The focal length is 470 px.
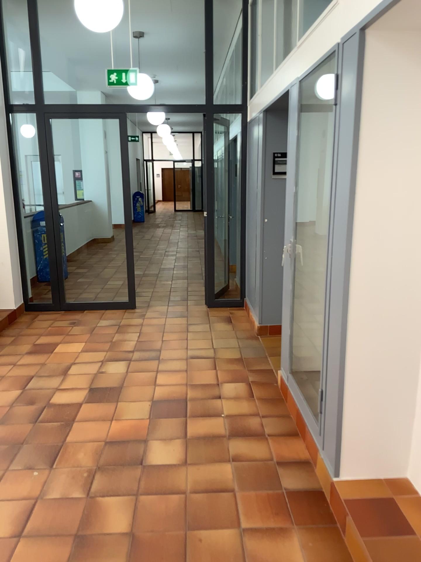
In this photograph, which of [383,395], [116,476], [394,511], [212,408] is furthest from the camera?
[212,408]

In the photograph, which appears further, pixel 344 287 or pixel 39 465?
pixel 39 465

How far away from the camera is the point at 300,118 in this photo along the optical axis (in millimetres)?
3178

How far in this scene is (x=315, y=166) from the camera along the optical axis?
324 cm

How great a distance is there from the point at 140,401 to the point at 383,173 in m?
2.24

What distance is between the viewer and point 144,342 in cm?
447

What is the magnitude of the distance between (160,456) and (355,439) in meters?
1.10

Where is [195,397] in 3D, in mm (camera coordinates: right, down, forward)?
(-105, 889, 3383)

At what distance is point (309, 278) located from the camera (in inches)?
133

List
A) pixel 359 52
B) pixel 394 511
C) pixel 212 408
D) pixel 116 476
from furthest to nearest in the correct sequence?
pixel 212 408 → pixel 116 476 → pixel 394 511 → pixel 359 52

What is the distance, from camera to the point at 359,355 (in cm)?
219

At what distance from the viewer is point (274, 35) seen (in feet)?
10.7

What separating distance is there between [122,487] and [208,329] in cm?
250

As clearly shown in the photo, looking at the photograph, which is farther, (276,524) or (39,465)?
(39,465)

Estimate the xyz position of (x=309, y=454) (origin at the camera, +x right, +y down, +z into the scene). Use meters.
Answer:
(0.57, 1.03, 2.67)

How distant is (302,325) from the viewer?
348cm

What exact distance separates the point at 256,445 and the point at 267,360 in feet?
4.39

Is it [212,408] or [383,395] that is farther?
[212,408]

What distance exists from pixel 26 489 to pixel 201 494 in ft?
2.95

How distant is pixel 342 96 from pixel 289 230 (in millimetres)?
1380

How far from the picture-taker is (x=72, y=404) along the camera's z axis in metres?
3.28

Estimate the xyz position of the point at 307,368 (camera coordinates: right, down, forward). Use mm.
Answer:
(718, 693, 3436)

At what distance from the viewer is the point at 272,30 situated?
332cm
